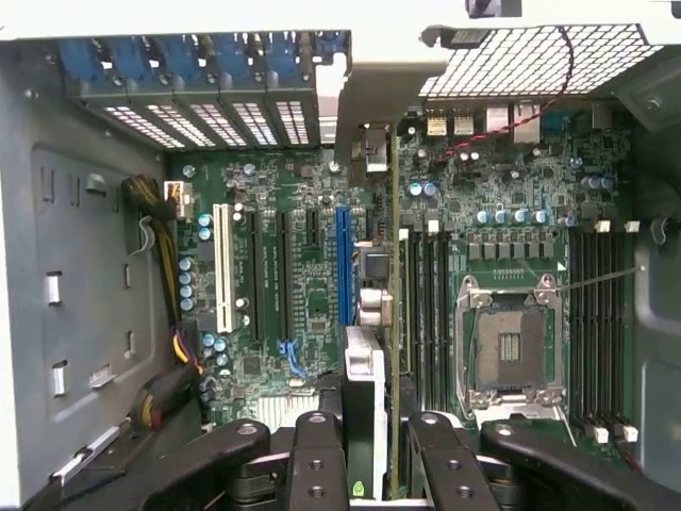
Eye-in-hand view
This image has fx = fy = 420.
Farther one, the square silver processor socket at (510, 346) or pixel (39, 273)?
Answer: the square silver processor socket at (510, 346)
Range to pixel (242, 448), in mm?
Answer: 94 millimeters
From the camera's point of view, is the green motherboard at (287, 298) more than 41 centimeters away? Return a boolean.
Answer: false
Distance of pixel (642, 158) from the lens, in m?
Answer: 0.285 meters
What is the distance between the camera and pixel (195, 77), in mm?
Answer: 177 millimeters
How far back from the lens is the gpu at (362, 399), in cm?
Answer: 12.2 centimeters
